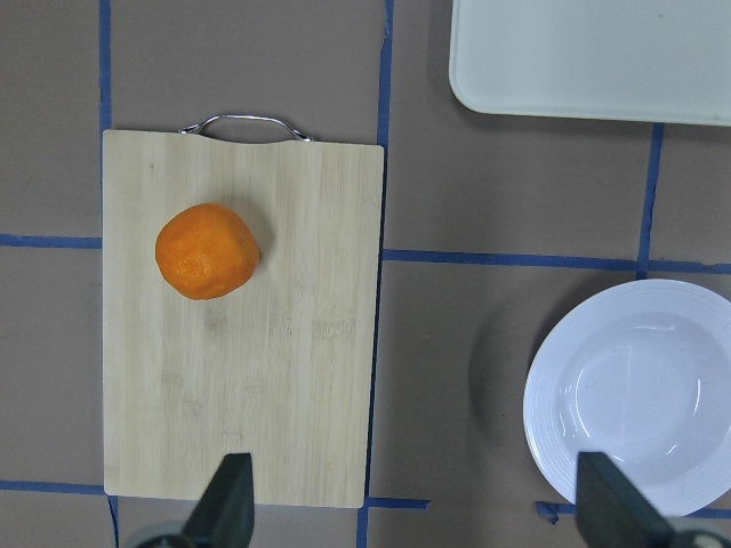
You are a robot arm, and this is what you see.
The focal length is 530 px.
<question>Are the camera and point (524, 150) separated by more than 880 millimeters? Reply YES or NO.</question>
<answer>NO</answer>
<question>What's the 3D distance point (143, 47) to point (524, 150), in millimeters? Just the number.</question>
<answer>342</answer>
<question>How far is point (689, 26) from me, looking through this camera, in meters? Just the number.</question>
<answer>0.452</answer>
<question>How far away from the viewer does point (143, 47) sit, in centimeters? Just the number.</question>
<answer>45.3</answer>
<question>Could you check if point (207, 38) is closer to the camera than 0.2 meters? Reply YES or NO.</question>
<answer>NO</answer>
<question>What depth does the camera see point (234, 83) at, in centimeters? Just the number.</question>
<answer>45.8</answer>
